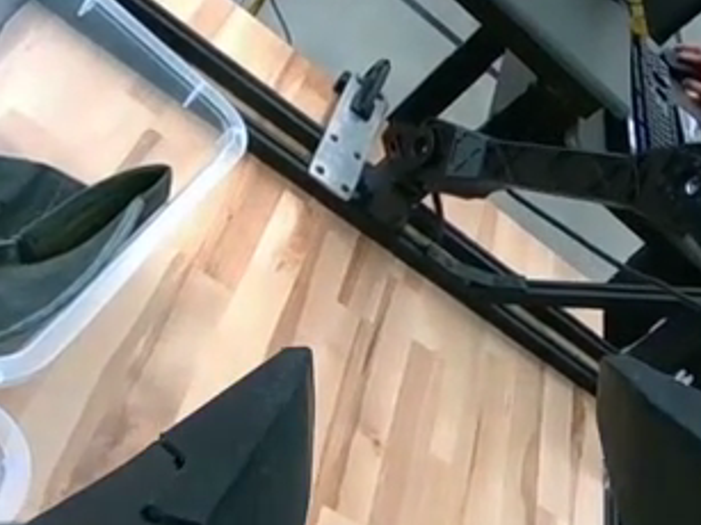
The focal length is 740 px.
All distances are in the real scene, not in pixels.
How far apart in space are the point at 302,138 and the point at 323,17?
6.216ft

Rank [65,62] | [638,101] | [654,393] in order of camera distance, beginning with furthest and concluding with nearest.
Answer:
[638,101]
[65,62]
[654,393]

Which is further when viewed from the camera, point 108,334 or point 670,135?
point 670,135

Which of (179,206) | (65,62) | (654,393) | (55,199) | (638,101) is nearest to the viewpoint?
(654,393)

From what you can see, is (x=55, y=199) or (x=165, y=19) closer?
(x=55, y=199)

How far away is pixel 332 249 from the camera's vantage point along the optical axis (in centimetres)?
70.7

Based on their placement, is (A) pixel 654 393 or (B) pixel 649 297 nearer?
(A) pixel 654 393

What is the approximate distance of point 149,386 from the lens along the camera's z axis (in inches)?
21.00

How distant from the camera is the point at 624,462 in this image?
9.4 centimetres

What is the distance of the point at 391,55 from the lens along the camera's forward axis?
262.2 centimetres

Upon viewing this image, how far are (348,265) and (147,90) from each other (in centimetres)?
24.0

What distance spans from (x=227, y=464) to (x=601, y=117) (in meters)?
1.055

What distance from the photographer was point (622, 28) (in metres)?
1.072

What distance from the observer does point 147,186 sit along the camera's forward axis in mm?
504

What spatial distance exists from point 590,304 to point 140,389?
444 millimetres

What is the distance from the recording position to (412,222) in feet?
2.516

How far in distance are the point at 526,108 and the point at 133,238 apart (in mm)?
726

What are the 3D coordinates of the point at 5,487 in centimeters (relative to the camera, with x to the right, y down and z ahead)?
(-14.1, 9.3, 31.4)

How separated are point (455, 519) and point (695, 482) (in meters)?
0.594

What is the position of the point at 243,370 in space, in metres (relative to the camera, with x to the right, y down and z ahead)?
(-0.082, 0.085, 0.585)

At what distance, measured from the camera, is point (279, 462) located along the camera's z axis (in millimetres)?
83

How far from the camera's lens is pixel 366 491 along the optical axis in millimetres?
594

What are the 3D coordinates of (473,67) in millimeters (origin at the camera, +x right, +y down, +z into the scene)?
(253, -398, 1490)
